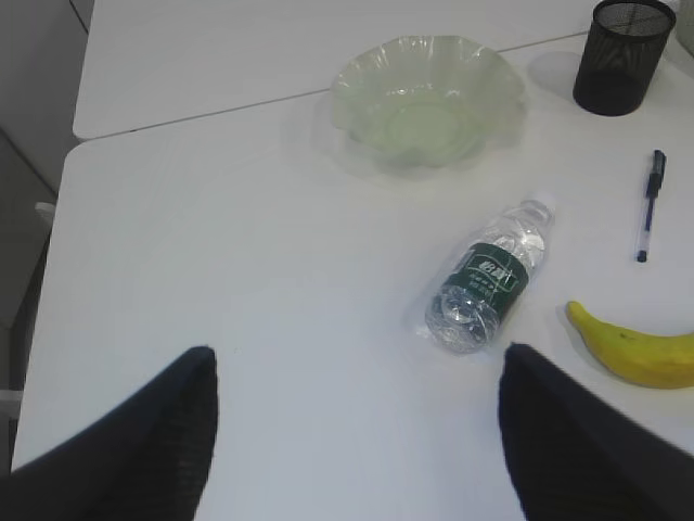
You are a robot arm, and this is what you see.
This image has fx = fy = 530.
Operator: Give the depth of the banana relative to the camera. (Unit: mm)
Robot: 421 millimeters
Operator: Give the depth of the bottle at column 471, row 304 relative to the camera. (Unit: mm)
Robot: 442 millimeters
Operator: In which lateral direction, left or right, does the bottle at column 471, row 304 sit relative to the gripper?
Robot: right
Operator: Where does the banana sit laterally compared with the fingertips? (Unit: mm)
Robot: right: 232 millimeters
